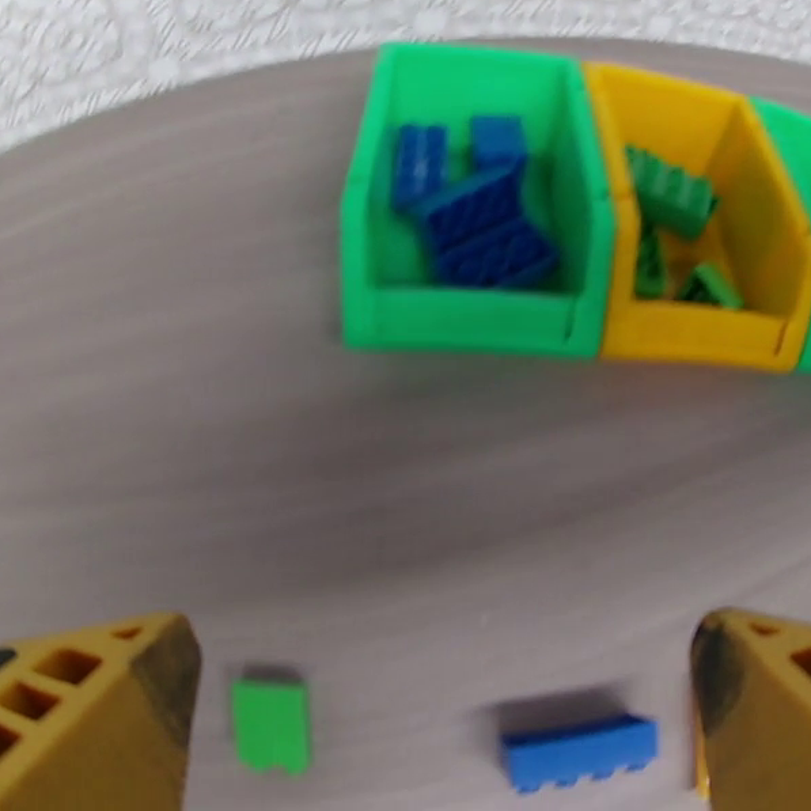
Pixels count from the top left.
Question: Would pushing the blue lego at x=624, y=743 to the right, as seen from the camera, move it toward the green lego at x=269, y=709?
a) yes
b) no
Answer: b) no

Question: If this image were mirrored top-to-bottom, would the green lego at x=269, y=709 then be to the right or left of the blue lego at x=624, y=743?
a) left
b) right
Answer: a) left

